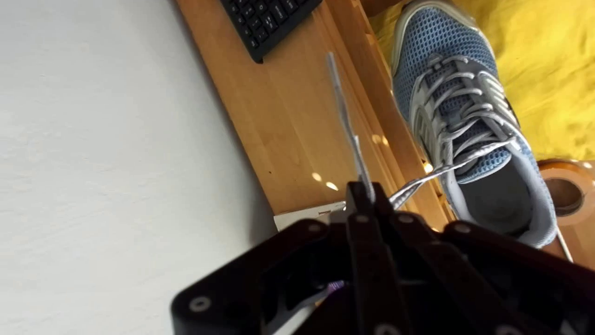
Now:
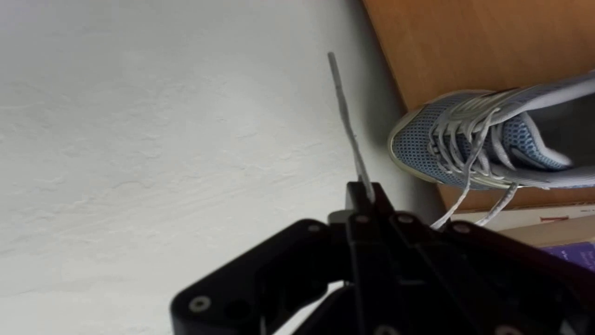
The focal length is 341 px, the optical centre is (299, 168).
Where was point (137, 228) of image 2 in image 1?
[13, 245]
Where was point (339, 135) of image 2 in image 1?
[189, 163]
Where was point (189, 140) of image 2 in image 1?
[58, 176]
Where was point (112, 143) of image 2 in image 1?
out of view
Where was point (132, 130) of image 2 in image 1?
[6, 172]
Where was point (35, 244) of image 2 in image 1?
out of view
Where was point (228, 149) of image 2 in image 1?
[92, 181]
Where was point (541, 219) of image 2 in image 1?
[319, 213]
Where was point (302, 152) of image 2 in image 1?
[157, 178]
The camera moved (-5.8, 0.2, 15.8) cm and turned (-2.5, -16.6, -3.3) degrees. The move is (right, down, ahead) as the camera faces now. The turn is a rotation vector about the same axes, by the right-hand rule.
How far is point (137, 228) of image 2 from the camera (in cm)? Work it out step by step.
In image 1: (13, 245)
Lens distortion: small
Corrected for the turn = (13, 245) rotated by (2.5, 16.6, 3.3) degrees = (150, 207)
Shift in y = 207 - 228 = -21 px
Pixels from centre = 207 - 168 = 39 px
Depth = (focal length * move down - pixels from centre * move ahead) / shift = (341 * 0.2 - 39 * 15.8) / (-21) = (68.2 - 616.2) / (-21) = -548 / (-21) = 26.1 cm
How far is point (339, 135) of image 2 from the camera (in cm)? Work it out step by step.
In image 1: (189, 163)
Lens distortion: small
Corrected for the turn = (189, 163) rotated by (2.5, 16.6, 3.3) degrees = (292, 145)
Shift in x = 292 - 339 = -47 px
Pixels from centre = 292 - 299 = -7 px
Depth = (focal length * move right - pixels from centre * move ahead) / shift = (341 * (-5.8) - (-7) * 15.8) / (-47) = (-1977.8 - (-110.6)) / (-47) = -1867.2 / (-47) = 39.7 cm
